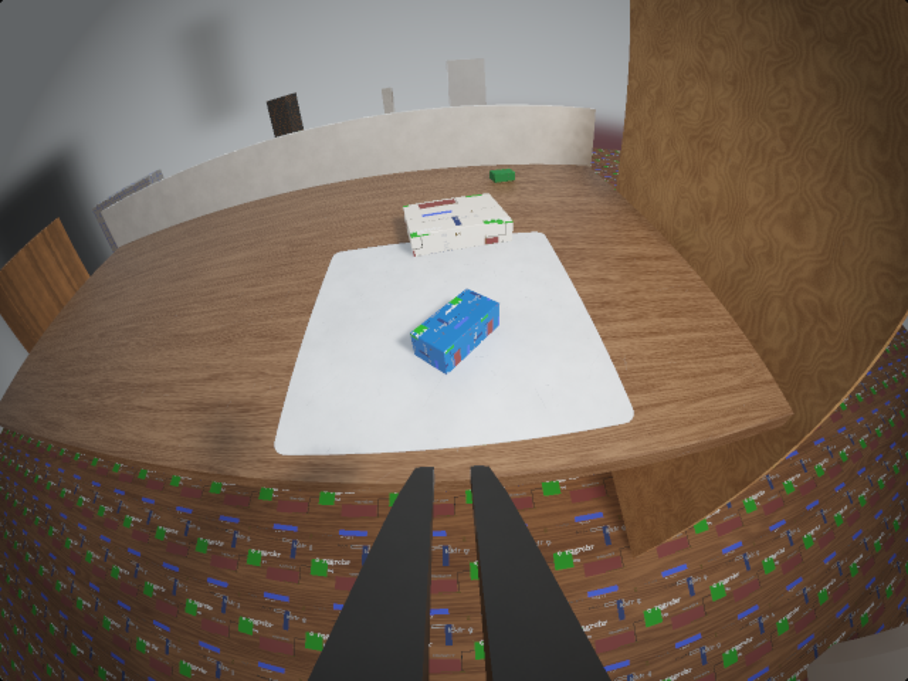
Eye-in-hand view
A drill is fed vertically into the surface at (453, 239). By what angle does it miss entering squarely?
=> 90 degrees
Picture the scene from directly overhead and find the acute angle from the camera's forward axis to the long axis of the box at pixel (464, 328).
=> 44 degrees
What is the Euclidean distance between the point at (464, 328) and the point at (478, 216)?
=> 26cm
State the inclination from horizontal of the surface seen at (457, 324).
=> 0 degrees
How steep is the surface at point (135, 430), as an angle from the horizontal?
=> 0 degrees
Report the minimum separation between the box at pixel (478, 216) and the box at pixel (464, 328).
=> 15cm
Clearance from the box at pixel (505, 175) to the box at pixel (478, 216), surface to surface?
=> 17cm
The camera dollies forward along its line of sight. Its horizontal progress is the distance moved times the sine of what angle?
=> 45 degrees
